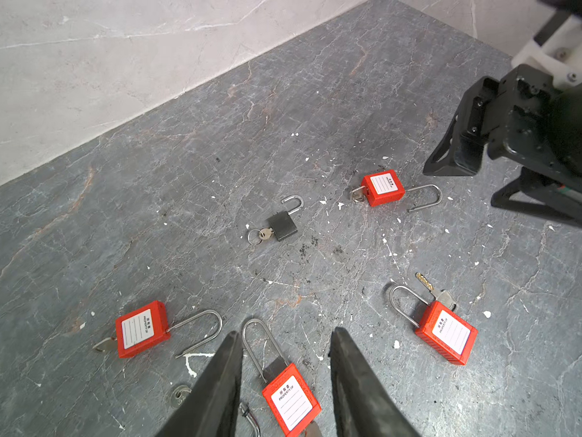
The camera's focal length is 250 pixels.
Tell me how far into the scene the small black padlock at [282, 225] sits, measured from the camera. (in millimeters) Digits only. 322
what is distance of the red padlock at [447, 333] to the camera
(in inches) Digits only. 9.9
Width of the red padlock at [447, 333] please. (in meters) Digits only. 0.041
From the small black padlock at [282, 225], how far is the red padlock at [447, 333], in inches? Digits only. 8.2
